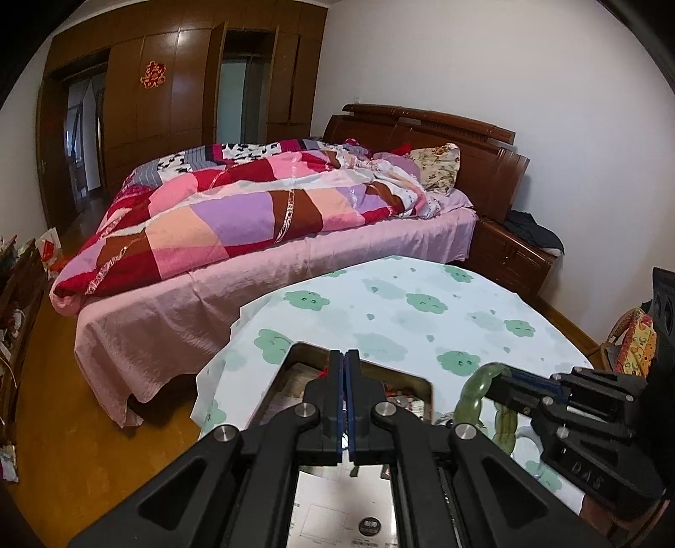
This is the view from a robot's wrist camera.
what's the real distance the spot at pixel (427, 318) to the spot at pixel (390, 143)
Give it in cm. 188.7 cm
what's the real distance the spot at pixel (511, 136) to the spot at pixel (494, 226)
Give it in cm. 62.4 cm
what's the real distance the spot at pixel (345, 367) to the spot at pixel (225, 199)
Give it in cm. 76.2 cm
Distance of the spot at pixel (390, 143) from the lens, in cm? 179.2 cm
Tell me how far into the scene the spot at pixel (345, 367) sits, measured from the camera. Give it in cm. 10.8 cm
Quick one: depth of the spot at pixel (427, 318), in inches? 14.5 in
